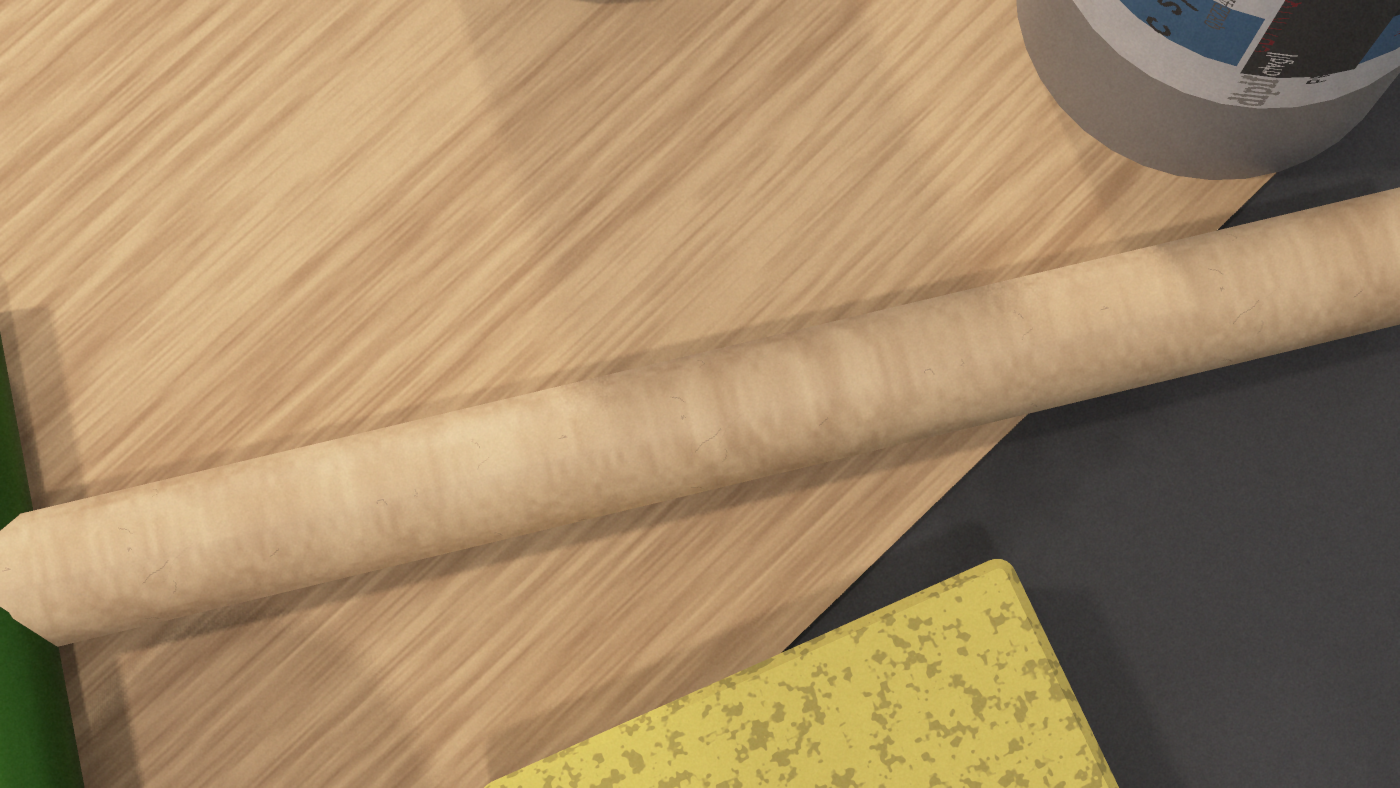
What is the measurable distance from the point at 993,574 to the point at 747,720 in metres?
0.05

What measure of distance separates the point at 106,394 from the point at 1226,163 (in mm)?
214

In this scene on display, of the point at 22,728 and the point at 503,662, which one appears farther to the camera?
the point at 503,662

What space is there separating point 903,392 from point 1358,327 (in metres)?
0.09

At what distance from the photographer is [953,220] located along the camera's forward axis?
46.1cm

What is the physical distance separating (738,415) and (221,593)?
9.6 centimetres

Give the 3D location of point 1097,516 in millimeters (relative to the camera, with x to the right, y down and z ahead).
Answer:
(74, 23, 449)

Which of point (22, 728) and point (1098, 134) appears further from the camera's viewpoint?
point (1098, 134)

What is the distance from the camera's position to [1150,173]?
1.519 ft

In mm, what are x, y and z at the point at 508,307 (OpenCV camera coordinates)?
(-36, -16, 456)

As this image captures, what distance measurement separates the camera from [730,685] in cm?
40.8

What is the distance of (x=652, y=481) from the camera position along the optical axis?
0.43 m

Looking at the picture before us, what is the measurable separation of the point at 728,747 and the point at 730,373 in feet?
0.22

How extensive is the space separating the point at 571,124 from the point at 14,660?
5.64 inches

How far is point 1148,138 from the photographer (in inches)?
17.73

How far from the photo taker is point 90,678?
440mm

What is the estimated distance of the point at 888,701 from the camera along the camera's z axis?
0.41m

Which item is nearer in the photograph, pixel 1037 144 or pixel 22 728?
pixel 22 728

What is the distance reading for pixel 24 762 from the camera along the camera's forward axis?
412 millimetres

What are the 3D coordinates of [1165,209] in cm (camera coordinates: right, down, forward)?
(8.9, -3.5, 46.1)

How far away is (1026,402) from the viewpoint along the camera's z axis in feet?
1.42
